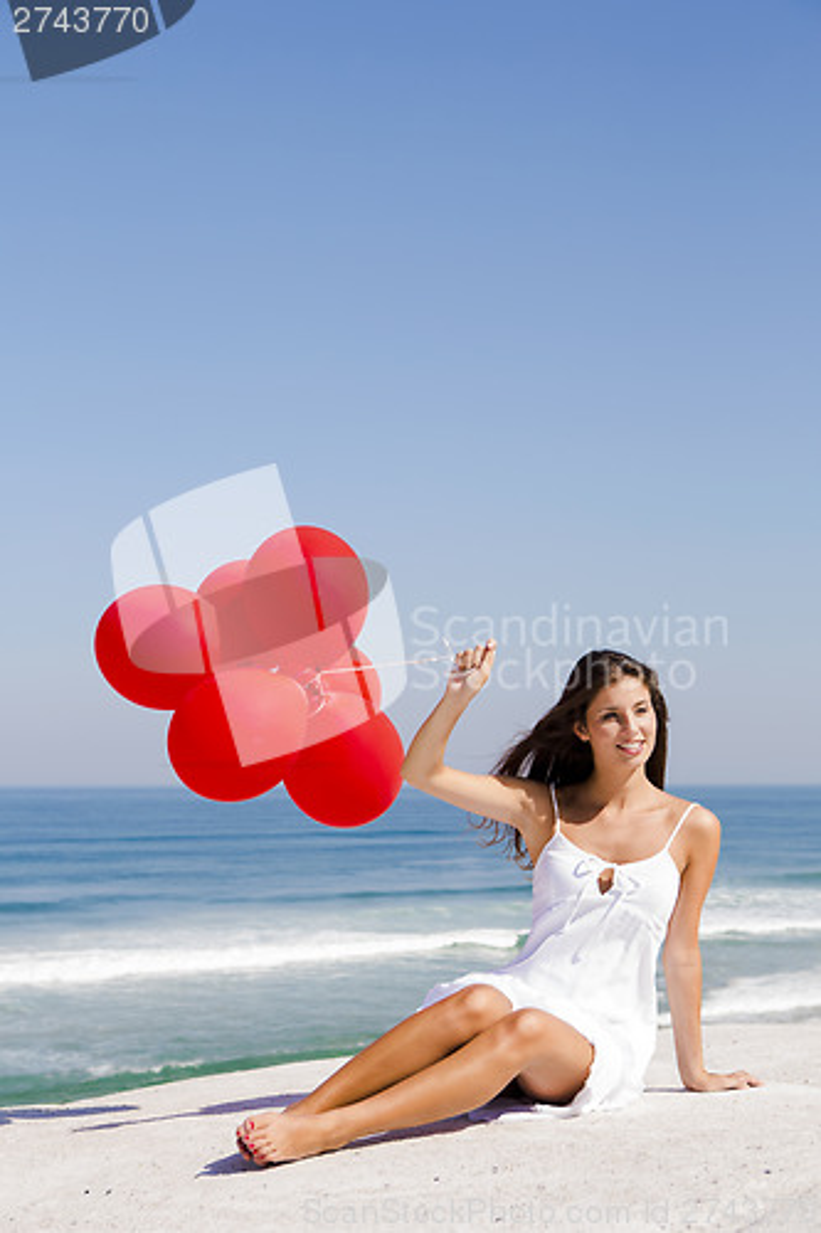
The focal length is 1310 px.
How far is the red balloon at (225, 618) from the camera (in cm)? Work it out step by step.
Opposite edges: (223, 565), (227, 665)
Physical span ≈ 35.7 cm
Span in pixels = √((227 - 223)² + (665 - 565)²) = 100 px
Distance = focal length × physical span / span in pixels = 1310 × 35.7 / 100 = 467.7 cm
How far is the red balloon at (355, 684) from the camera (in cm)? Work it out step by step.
Opposite edges: (321, 674), (381, 701)
Physical span ≈ 24.4 cm
Span in pixels = √((381 - 321)² + (701 - 674)²) = 66 px
Distance = focal length × physical span / span in pixels = 1310 × 24.4 / 66 = 484.3 cm
